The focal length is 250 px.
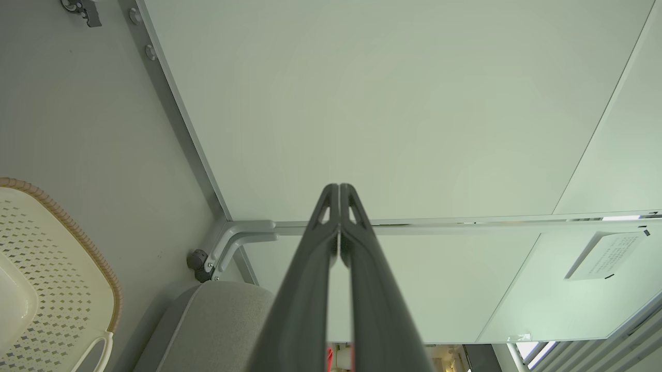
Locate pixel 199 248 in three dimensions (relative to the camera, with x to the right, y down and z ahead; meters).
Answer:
(-0.449, 0.238, 0.853)

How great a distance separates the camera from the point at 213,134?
733 millimetres

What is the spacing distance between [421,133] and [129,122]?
2.441ft

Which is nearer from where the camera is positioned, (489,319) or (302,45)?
(302,45)

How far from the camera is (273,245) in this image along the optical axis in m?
1.019

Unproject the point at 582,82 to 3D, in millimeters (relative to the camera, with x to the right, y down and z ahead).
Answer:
(606, -233, 586)

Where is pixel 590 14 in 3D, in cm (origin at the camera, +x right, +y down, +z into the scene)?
(55.3, -35.1, 50.3)

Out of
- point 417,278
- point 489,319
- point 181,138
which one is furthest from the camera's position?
point 489,319

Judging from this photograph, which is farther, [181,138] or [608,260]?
[608,260]

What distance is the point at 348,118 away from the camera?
68.6 cm

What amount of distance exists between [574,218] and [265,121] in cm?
107.6

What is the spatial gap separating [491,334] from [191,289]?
154.4 cm

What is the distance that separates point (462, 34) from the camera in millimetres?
549

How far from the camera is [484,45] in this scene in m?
0.558

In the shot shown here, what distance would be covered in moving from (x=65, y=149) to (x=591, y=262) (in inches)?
66.33

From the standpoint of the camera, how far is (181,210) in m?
0.771

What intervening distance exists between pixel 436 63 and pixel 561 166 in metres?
0.506

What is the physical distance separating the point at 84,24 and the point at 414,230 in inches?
41.07

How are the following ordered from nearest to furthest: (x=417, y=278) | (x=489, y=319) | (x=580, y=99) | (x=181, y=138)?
(x=580, y=99), (x=181, y=138), (x=417, y=278), (x=489, y=319)

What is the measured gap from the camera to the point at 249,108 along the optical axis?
682mm

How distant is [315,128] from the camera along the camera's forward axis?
2.326 feet

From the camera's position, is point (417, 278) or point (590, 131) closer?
point (590, 131)

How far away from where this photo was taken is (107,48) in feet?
1.756
